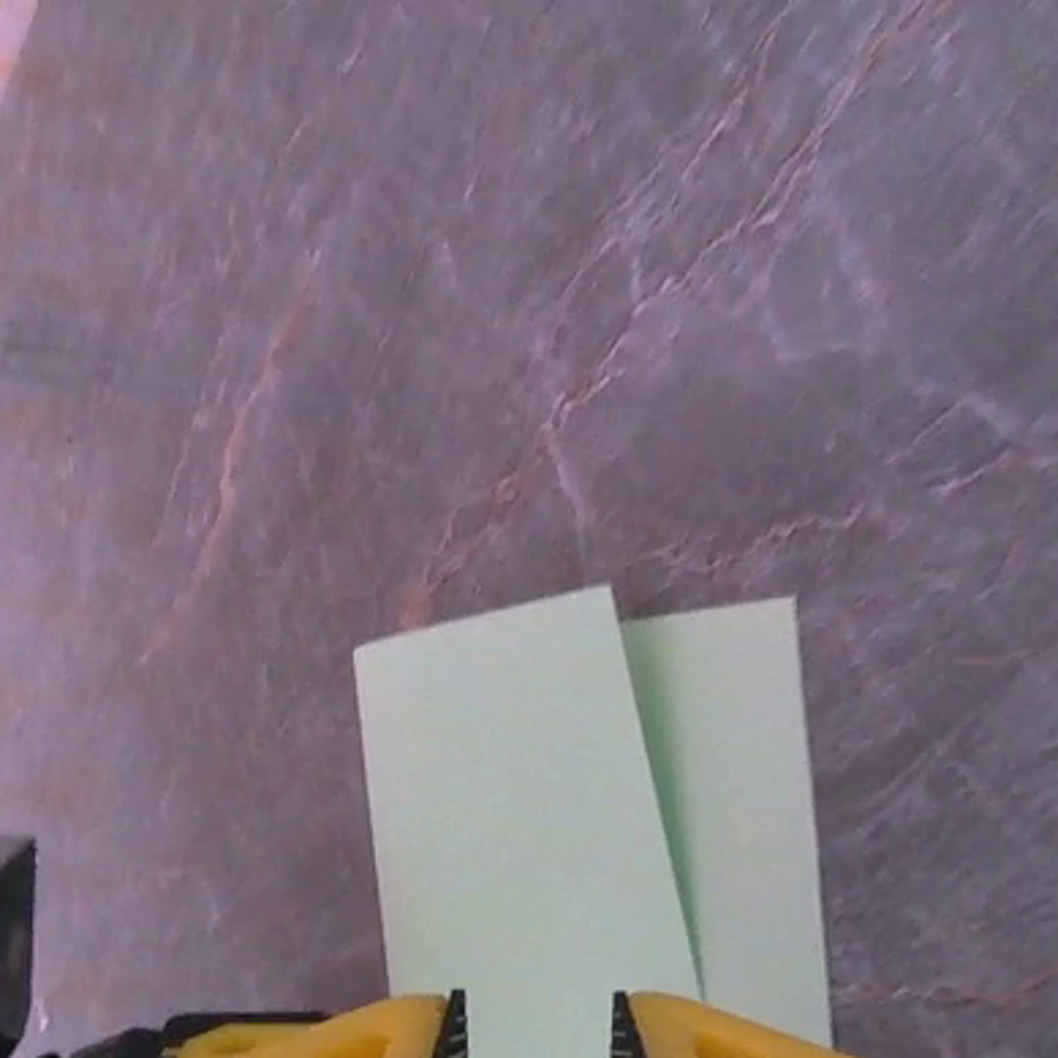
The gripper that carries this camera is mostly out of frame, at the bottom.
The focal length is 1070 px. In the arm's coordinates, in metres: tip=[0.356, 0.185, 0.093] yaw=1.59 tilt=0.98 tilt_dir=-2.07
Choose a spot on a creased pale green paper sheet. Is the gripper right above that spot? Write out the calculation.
Creased pale green paper sheet: at (711, 673)
Where the gripper would land: (1004, 899)
Gap right in the picture ≈ -0.051 m
Gap up in the picture ≈ 0.028 m
Picture right, in the arm's axes = (cos(yaw), sin(yaw)) = (cos(1.59), sin(1.59)) = (-0.019, 1.000)
Picture up, in the arm's axes = (-sin(yaw), cos(yaw)) = (-1.000, -0.019)
Move = gap right × picture right + gap up × picture up = -0.051 × (-0.019, 1.000) + 0.028 × (-1.000, -0.019) = (-0.027, -0.052) m
Goal = tip + move = (0.356, 0.185) + (-0.027, -0.052) = (0.329, 0.133) m
Distance to move = √((-0.027)² + (-0.052)²) = 0.059 m
Lined up (within 0.02 m)? 0.059 ≥ 0.02, so no
